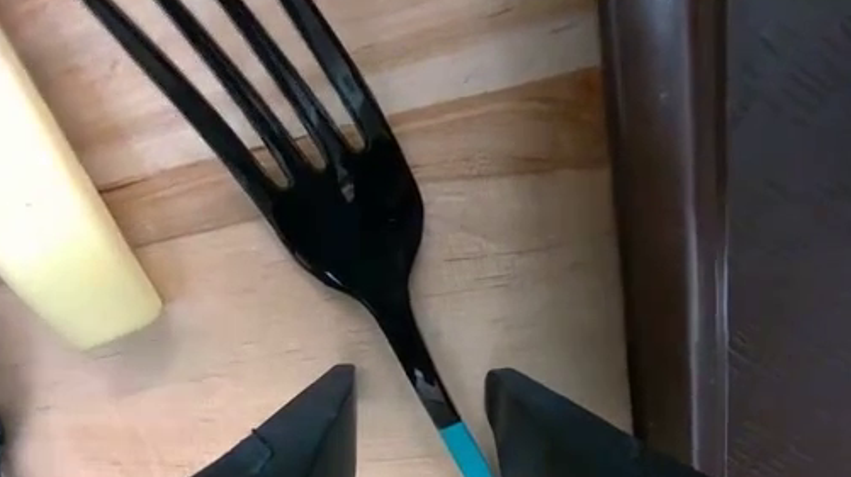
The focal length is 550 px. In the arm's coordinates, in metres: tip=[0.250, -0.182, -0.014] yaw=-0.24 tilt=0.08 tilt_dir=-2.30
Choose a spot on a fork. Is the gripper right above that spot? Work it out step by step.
Fork: pixel (328, 209)
Spot straight below the gripper: (434, 393)
Error right in the image ≈ -0.019 m
Error up in the image ≈ 0.039 m
Image right, in the arm's axes = (cos(yaw), sin(yaw)) = (cos(-0.24), sin(-0.24)) = (0.971, -0.238)
Image up, in the arm's axes = (-sin(yaw), cos(yaw)) = (0.238, 0.971)
Move = error right * image right + error up * image up = -0.019 * (0.971, -0.238) + 0.039 * (0.238, 0.971) = (-0.009, 0.042) m
Goal = tip + move = (0.250, -0.182) + (-0.009, 0.042) = (0.241, -0.140) m
Distance to move = sqrt((-0.009)^2 + 0.042^2) = 0.043 m
Lined up (within 0.02 m)? 0.043 >= 0.02, so no
